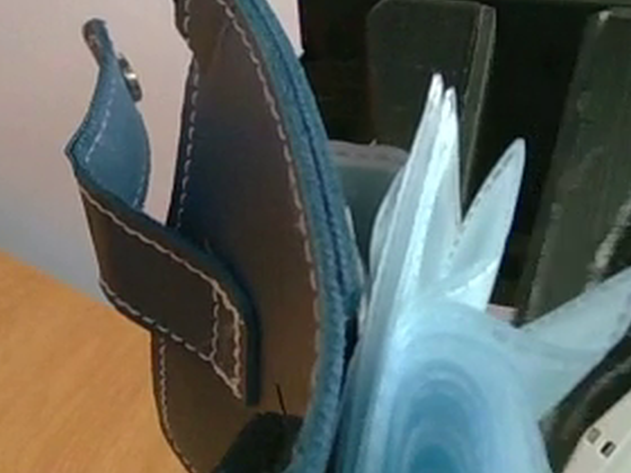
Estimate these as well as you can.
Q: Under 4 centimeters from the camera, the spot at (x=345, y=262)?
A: no
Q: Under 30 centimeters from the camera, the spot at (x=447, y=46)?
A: yes
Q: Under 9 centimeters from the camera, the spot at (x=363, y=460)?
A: yes
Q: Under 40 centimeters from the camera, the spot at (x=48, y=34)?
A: no
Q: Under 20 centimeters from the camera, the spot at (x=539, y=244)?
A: yes
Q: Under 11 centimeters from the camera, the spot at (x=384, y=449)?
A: yes
